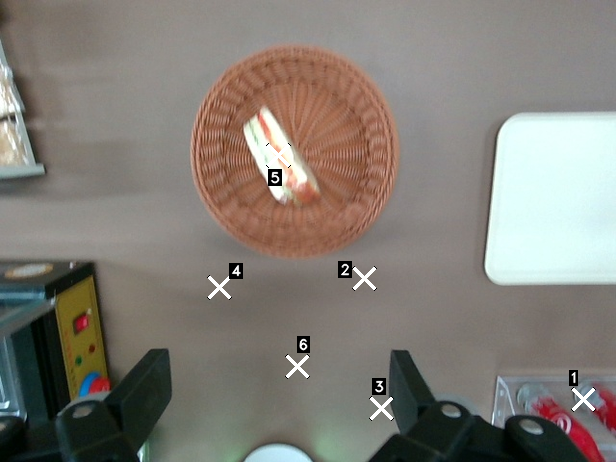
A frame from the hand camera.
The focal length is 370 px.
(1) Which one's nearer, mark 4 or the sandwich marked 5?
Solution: sandwich marked 5
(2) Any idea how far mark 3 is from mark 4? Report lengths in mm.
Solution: 360
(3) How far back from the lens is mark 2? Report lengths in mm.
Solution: 617
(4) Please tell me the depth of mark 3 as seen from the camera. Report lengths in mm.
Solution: 666
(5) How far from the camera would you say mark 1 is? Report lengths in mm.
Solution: 623
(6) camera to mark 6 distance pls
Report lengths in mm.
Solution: 652
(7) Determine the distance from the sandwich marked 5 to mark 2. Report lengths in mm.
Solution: 247
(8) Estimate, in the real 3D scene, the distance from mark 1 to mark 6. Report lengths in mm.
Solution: 484
